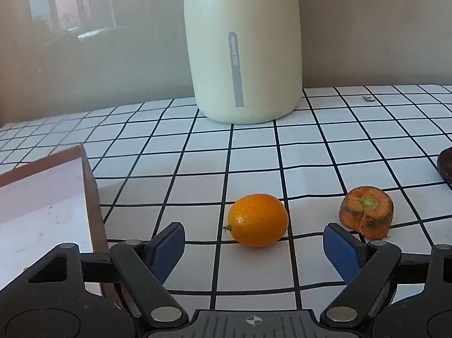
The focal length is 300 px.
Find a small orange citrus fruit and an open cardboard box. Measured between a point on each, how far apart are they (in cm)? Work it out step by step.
Small orange citrus fruit: pixel (259, 220), depth ≈ 17.3 cm
Open cardboard box: pixel (15, 212), depth ≈ 20.7 cm
Offset across the image ≈ 22.4 cm
Depth offset = 20.7 - 17.3 = 3.4 cm
Straight-line distance = √(offset across the image² + depth offset²) = √(22.4² + 3.4²) = 22.7 cm
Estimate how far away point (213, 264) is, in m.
0.177
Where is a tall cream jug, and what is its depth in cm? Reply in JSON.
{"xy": [243, 20], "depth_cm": 27.3}
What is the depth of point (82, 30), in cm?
39.5
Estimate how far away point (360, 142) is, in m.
0.287
